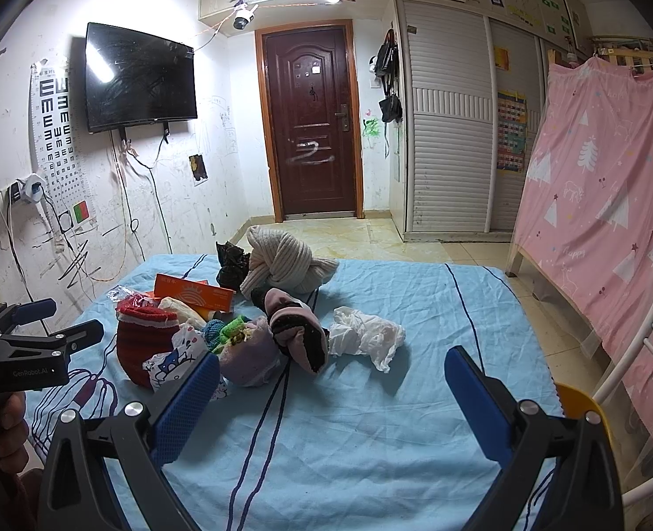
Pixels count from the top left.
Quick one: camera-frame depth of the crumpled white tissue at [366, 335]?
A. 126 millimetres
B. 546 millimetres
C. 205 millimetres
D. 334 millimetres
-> C
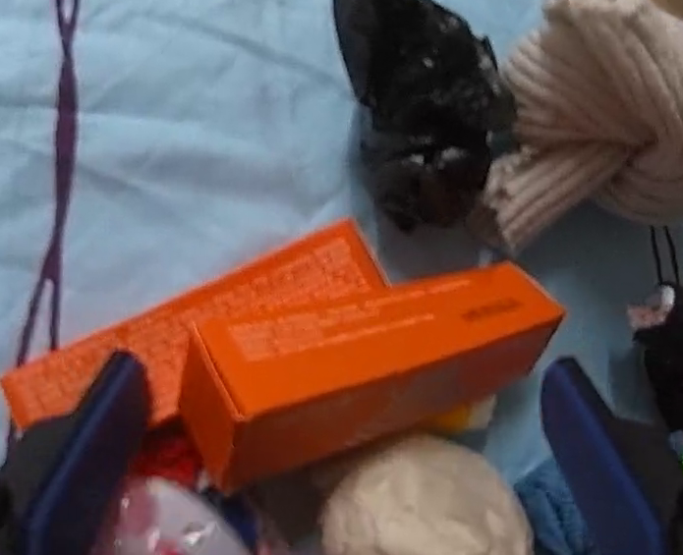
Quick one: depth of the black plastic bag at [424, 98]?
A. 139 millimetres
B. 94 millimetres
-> A
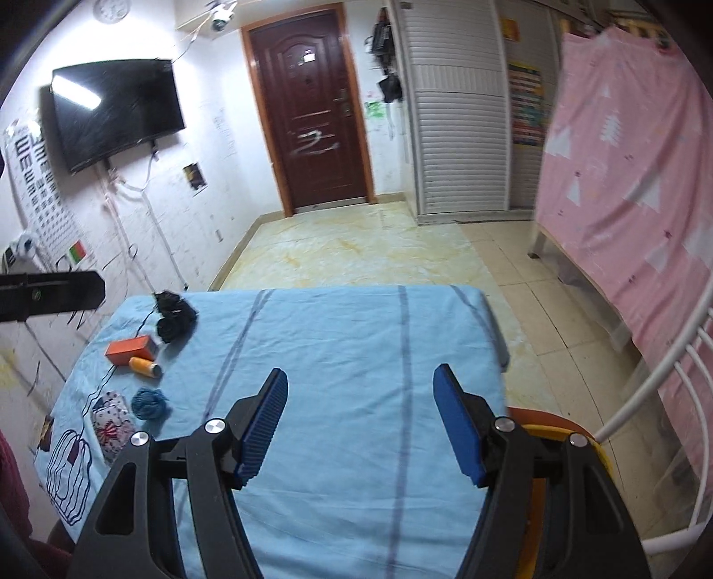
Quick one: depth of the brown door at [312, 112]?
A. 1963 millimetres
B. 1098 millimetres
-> A
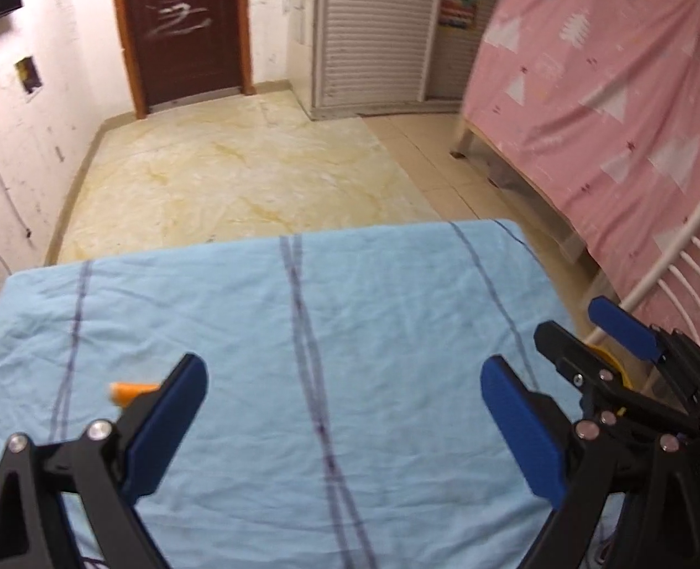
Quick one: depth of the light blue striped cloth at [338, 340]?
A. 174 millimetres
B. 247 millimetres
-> B
